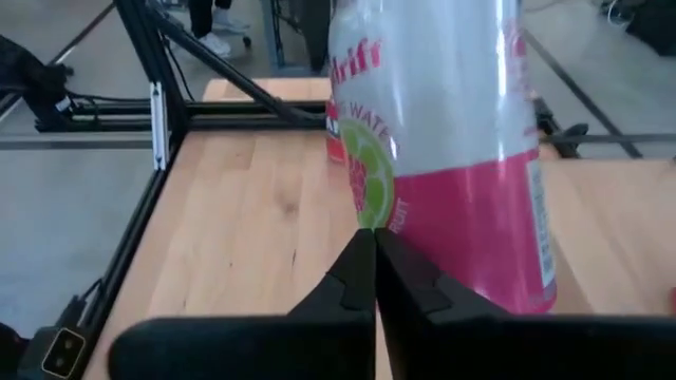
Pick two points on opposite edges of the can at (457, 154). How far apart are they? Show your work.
Real size ≈ 5.9 cm
Edge pixels: (349, 169), (537, 144)
Size in the image = √((537 − 349)² + (169 − 144)²) = 190 px
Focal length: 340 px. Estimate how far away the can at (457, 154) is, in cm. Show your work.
Depth = focal length × real size / size in the image = 340 × 5.9 / 190 = 10.6 cm
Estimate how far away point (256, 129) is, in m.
0.682
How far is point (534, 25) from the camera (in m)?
2.828
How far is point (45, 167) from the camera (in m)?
1.765
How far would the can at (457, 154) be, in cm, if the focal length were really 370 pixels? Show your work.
Depth = focal length × real size / size in the image = 370 × 5.9 / 190 = 11.5 cm
